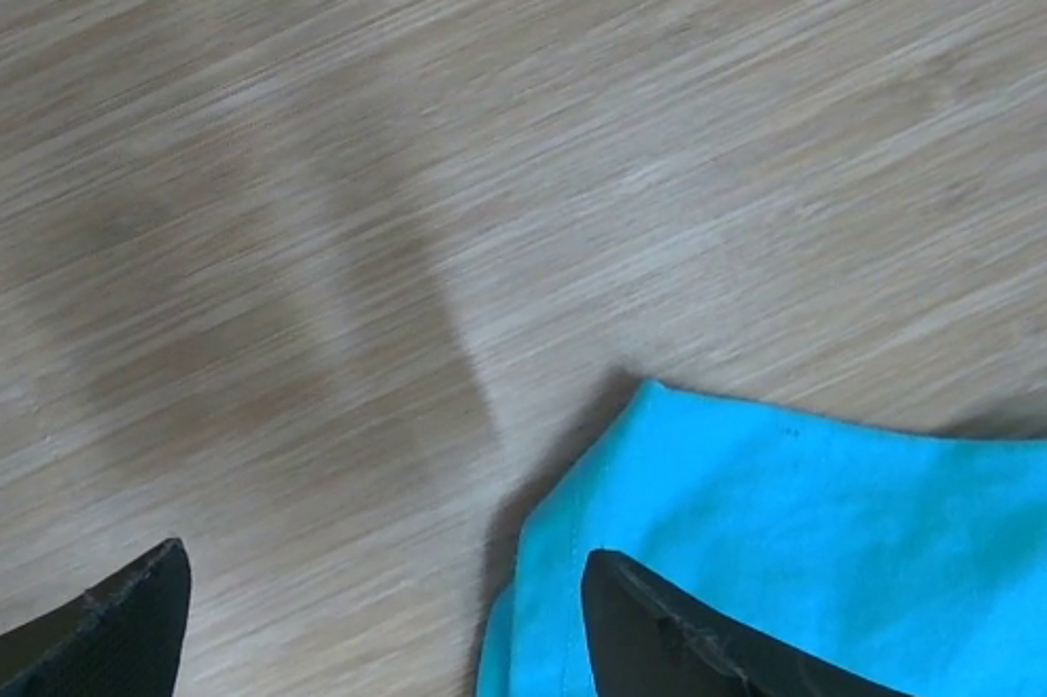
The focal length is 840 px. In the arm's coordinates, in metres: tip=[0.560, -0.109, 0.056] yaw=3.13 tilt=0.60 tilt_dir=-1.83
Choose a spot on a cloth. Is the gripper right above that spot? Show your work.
Cloth: pixel (920, 560)
Where the gripper would land: (365, 490)
Offset right in the image: about 0.127 m
Offset up in the image: about -0.019 m
Image right, in the arm's axes = (cos(yaw), sin(yaw)) = (cos(3.13), sin(3.13)) = (-1.000, 0.012)
Image up, in the arm's axes = (-sin(yaw), cos(yaw)) = (-0.012, -1.000)
Move = offset right * image right + offset up * image up = 0.127 * (-1.000, 0.012) + (-0.019) * (-0.012, -1.000) = (-0.127, 0.021) m
Goal = tip + move = (0.560, -0.109) + (-0.127, 0.021) = (0.433, -0.088) m
Distance to move = sqrt((-0.127)^2 + 0.021^2) = 0.129 m
Lined up (within 0.02 m)? 0.129 >= 0.02, so no
